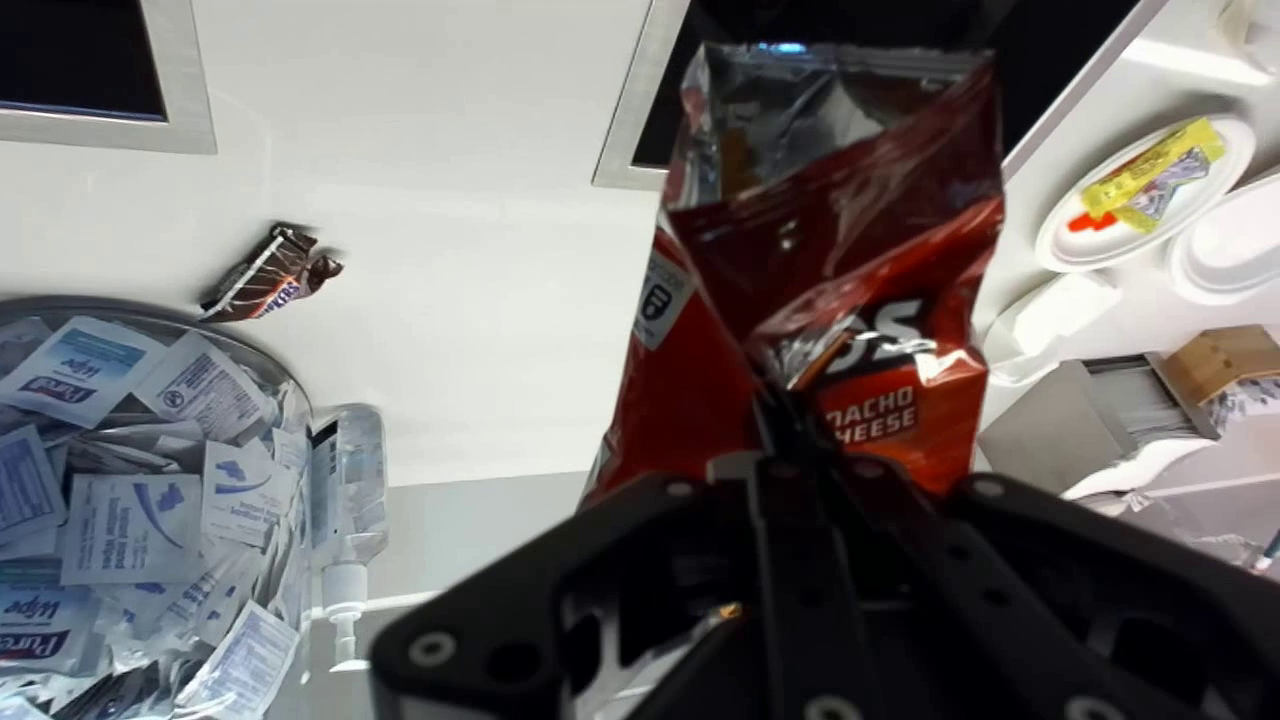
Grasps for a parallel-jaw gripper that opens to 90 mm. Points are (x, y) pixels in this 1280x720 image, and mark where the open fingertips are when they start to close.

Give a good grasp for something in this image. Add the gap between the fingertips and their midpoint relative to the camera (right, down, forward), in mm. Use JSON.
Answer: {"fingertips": [[176, 261], [345, 297]], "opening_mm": 85, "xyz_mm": [-210, -45, 407]}

